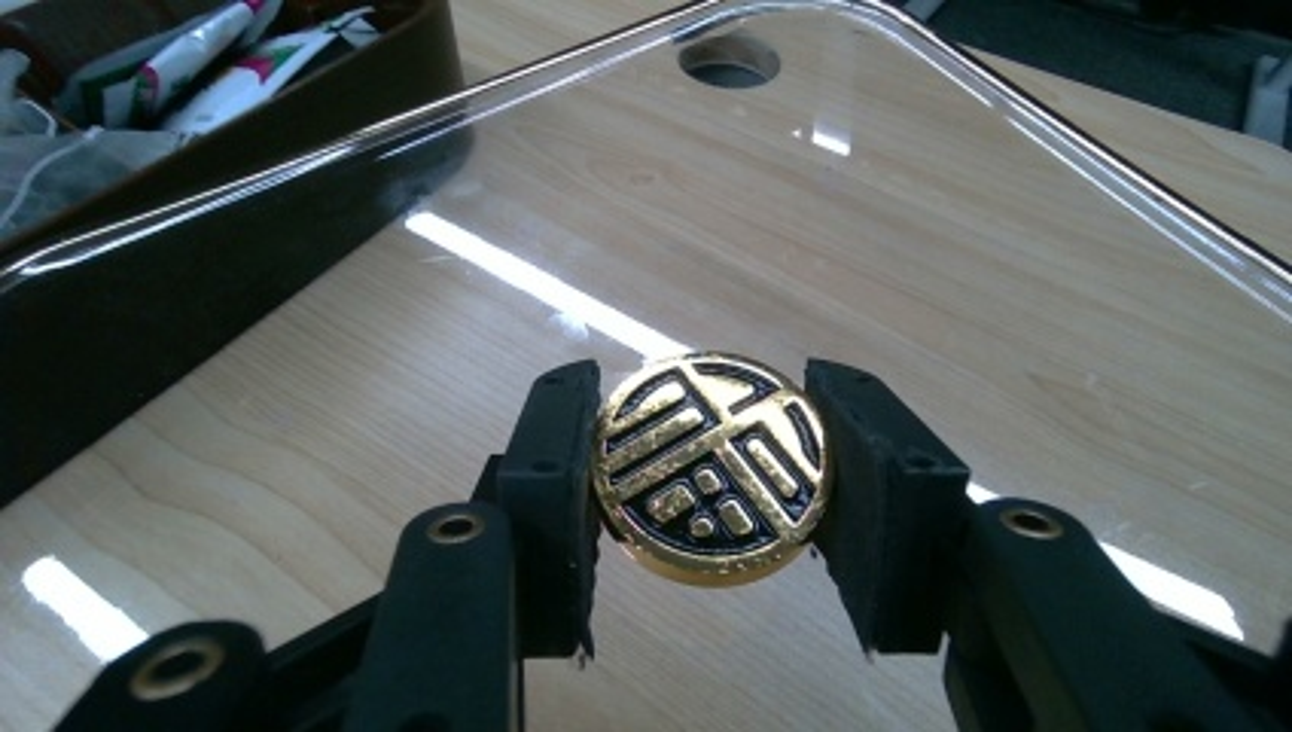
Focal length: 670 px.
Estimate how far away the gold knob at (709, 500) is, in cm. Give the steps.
True size: about 3.1 cm
Edge pixels: (709, 355), (709, 584)
Apparent size = 584 - 355 = 229 px
Distance from the camera = focal length * true size / apparent size = 670 * 3.1 / 229 = 9.1 cm
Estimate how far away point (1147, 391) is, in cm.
21.4
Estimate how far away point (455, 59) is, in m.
0.24
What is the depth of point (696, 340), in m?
0.22
